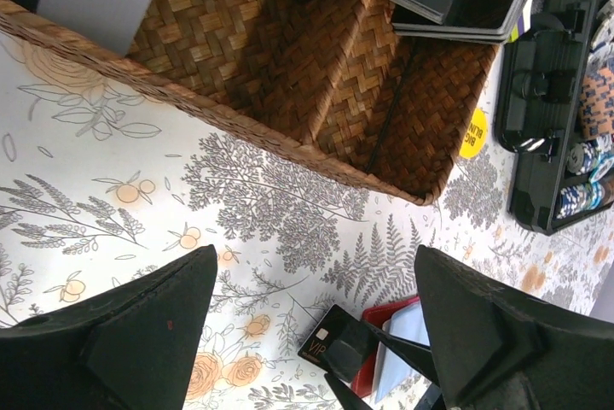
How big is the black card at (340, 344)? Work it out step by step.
Actual span ≈ 5.3 cm
Opposite edges: (323, 368), (358, 321)
Apparent span = √((358 − 323)² + (368 − 321)²) = 59 px
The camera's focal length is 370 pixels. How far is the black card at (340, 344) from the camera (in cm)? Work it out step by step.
Distance = focal length × actual span ÷ apparent span = 370 × 5.3 ÷ 59 = 33.2 cm
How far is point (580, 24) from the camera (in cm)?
35.7
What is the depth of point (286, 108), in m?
0.20
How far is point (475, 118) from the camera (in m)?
0.37
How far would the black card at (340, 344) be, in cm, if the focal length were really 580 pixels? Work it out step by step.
Distance = focal length × actual span ÷ apparent span = 580 × 5.3 ÷ 59 = 52.1 cm
